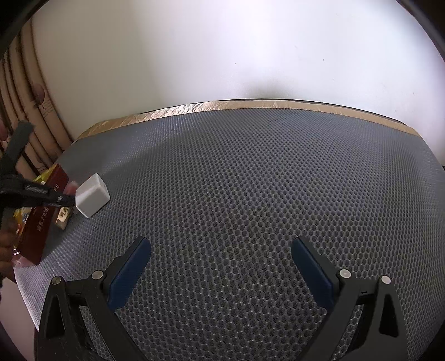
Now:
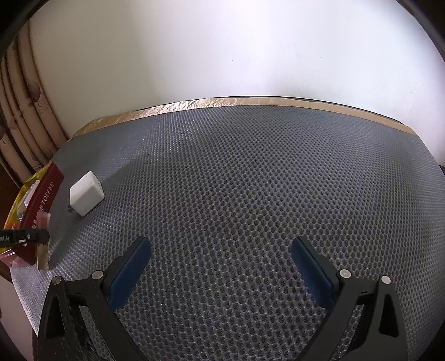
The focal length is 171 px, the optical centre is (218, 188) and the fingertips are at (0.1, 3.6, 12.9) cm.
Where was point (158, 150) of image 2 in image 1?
[164, 153]
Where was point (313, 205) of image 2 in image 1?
[315, 207]
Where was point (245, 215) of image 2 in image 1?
[249, 217]
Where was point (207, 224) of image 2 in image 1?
[212, 226]
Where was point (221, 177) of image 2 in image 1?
[225, 179]
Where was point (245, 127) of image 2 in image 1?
[249, 130]
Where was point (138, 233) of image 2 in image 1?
[144, 235]
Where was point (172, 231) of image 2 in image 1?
[177, 232]
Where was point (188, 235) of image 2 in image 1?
[193, 236]
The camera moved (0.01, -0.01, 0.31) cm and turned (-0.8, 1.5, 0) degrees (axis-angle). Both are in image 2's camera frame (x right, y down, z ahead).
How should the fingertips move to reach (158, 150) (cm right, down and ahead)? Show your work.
Match in image 1: (164, 153)
Lens distortion: small
Corrected for the turn = (164, 153) rotated by (0.8, -1.5, 0) degrees = (159, 150)
Disparity in x = 159 - 158 = 1 px, too small to triangulate
Depth: about 25.3 cm
Right of the camera: about -9.4 cm
Down from the camera: about -5.9 cm
From the fingertips = (right, down, depth) - fingertips = (-9.4, -5.9, 25.3) - (0.1, 3.6, 12.9) = (-9.5, -9.5, 12.4) cm
Is that point where the fingertips would close? no
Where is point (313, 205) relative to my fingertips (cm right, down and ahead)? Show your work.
Match in image 1: (315, 207)
Lens distortion: too large to triangulate
Depth: about 14.2 cm
Right of the camera: about 8.8 cm
Down from the camera: about 1.6 cm
From the fingertips = (right, down, depth) - fingertips = (8.8, 1.6, 14.2) - (0.1, 3.6, 12.9) = (8.7, -2.0, 1.3) cm
Is that point where the fingertips would close? no
